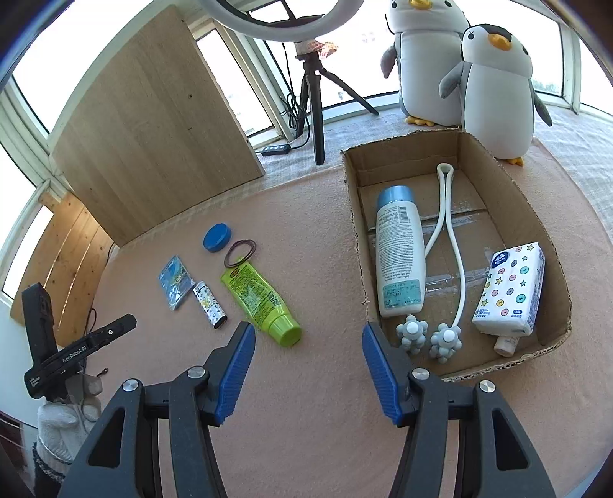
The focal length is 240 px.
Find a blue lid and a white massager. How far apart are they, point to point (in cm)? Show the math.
Blue lid: pixel (217, 238), depth: about 34.7 cm
White massager: pixel (448, 230), depth: about 20.8 cm
Offset across the image: about 28.2 cm
Depth offset = 34.7 - 20.8 = 13.9 cm
Total distance = sqrt(offset across the image^2 + depth offset^2) = sqrt(28.2^2 + 13.9^2) = 31.4 cm
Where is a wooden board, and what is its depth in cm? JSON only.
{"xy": [153, 126], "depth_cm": 32.3}
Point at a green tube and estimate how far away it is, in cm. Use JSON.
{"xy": [257, 295], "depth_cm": 26.4}
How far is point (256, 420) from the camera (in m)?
0.198
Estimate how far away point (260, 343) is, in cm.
24.3
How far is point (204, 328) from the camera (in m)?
0.282
